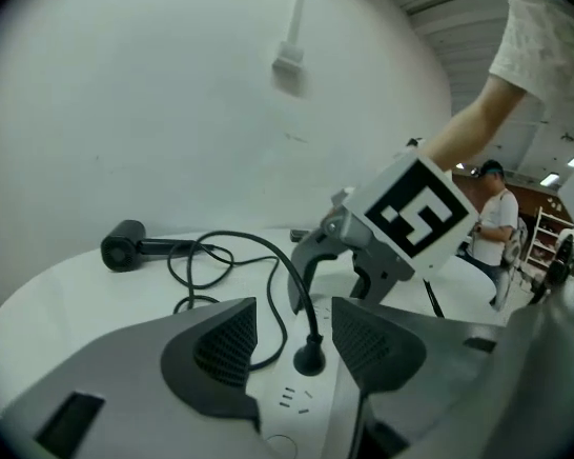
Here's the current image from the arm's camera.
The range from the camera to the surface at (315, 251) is 159 mm.
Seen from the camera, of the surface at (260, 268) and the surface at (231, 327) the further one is the surface at (260, 268).
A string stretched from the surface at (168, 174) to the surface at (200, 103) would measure 206 mm.
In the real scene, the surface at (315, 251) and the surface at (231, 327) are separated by 109 mm, point to point.
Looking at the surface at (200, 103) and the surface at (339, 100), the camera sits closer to the surface at (200, 103).
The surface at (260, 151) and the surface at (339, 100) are 377 mm apart.
